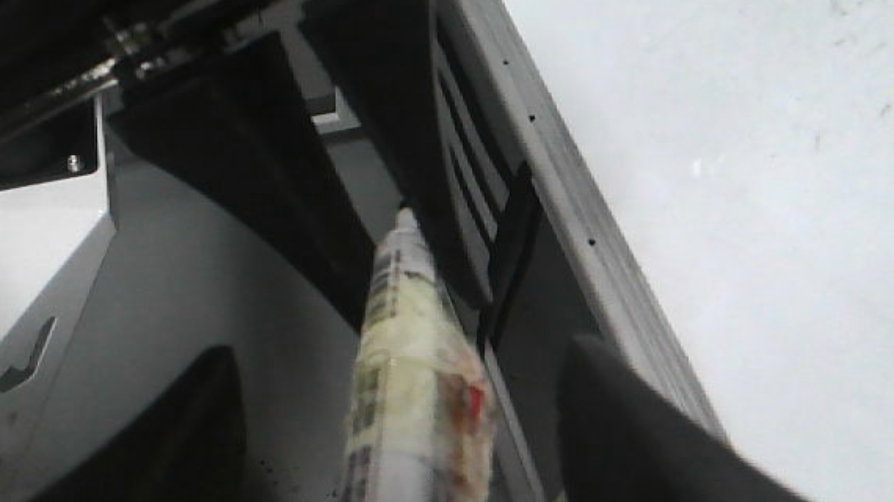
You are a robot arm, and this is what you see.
### Need to align with the whiteboard at (714, 66): what's my horizontal and vertical correction? (Unit: cm) A rough figure will do. Count right and down as positive.
[12, -1]

### what's the forward distance to the whiteboard at (714, 66) from the fingertips along the approach axis
(Unit: cm) A rough figure will do.
18

